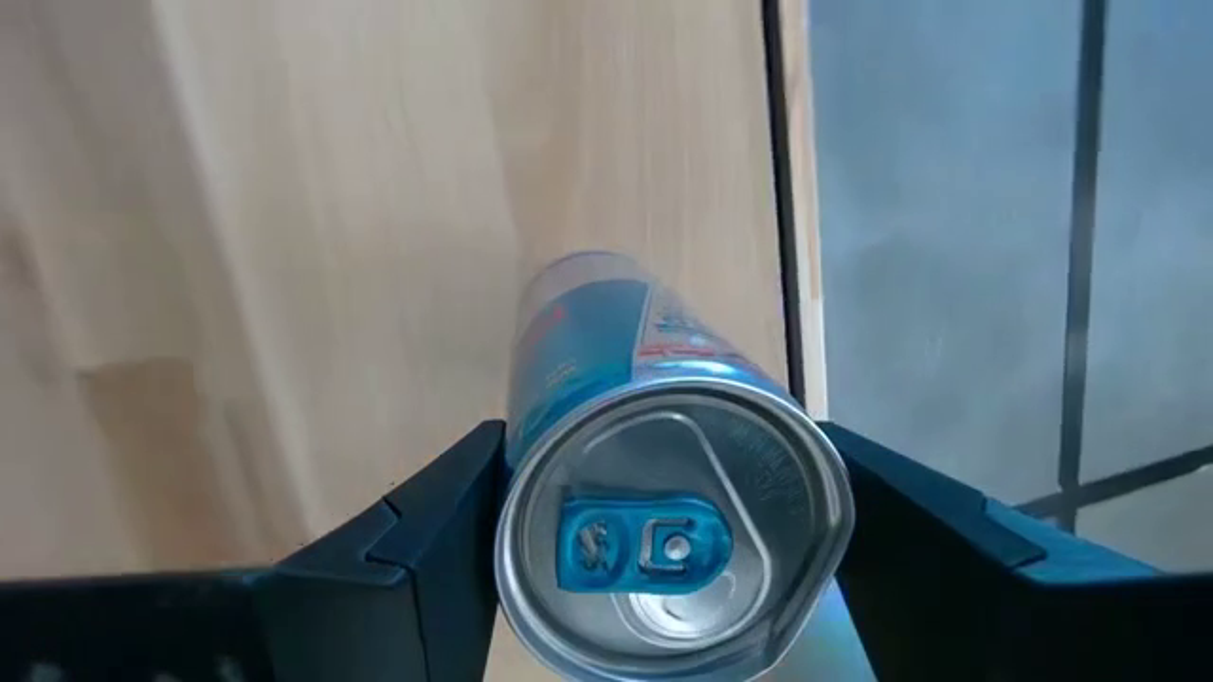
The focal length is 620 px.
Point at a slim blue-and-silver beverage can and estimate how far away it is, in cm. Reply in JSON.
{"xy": [662, 512], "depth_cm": 7.8}
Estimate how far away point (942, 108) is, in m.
1.269
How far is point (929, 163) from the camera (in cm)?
128.7
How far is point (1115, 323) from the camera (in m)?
1.535
